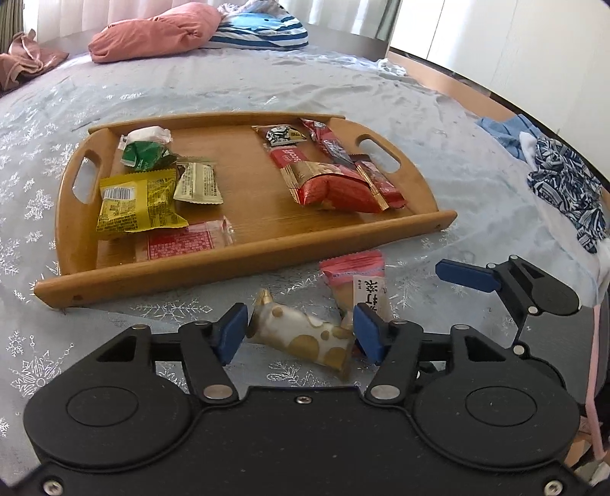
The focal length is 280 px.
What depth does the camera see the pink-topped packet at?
approx. 0.177 m
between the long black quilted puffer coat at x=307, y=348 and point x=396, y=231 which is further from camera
This photo doesn't show any long black quilted puffer coat.
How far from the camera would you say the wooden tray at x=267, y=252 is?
approx. 0.184 m
